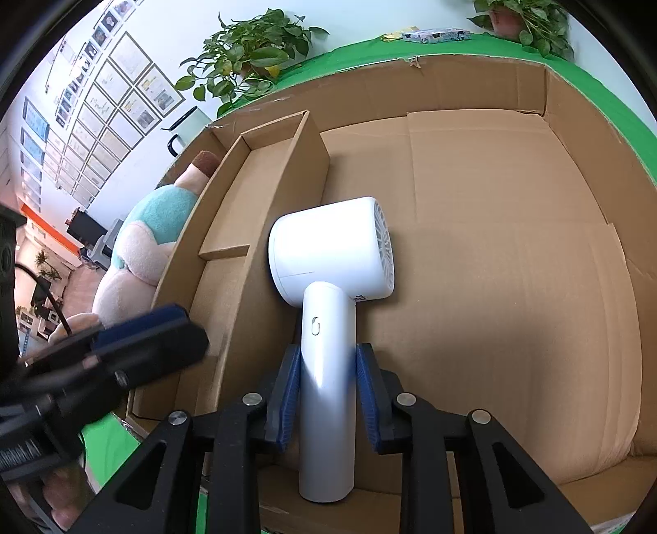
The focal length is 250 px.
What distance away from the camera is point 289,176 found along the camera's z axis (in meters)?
0.15

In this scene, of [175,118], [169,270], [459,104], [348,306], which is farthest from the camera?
[175,118]

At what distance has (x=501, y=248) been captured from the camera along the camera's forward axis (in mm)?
134

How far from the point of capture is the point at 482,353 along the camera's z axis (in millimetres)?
115

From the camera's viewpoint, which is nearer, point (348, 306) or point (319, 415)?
point (319, 415)

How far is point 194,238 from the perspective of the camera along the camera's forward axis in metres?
0.17

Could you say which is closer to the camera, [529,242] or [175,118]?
[529,242]

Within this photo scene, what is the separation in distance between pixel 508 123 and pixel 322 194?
0.22 metres

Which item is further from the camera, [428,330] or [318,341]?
[428,330]

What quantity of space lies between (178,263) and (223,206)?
0.06m

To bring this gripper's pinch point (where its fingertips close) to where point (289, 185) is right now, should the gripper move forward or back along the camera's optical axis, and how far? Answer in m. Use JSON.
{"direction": "forward", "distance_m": 0.023}

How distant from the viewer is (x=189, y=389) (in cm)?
13.0

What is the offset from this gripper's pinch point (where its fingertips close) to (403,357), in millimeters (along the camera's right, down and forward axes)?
(40, 4, 4)

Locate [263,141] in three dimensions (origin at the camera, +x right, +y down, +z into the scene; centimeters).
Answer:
(-6.3, -13.9, 21.1)

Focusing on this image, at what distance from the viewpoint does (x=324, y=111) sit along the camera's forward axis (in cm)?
24.9

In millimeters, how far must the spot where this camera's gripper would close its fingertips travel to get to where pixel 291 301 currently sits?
35

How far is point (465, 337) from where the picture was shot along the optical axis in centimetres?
12.3

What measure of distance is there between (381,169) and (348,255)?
0.438 feet

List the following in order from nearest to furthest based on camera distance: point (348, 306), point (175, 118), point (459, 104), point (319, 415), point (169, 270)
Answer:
point (319, 415)
point (348, 306)
point (169, 270)
point (459, 104)
point (175, 118)

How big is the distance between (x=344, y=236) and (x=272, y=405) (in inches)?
3.06

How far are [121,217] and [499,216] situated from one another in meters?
3.19

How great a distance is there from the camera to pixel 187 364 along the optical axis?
0.09m

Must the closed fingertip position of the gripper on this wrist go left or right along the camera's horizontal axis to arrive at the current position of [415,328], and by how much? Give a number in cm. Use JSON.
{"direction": "right", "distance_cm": 4.8}

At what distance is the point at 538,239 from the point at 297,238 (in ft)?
0.51

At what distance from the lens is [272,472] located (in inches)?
4.48

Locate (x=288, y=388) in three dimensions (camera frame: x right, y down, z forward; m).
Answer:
(-0.015, 0.039, 0.088)

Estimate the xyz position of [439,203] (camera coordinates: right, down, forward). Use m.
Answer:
(0.081, -0.059, 0.166)
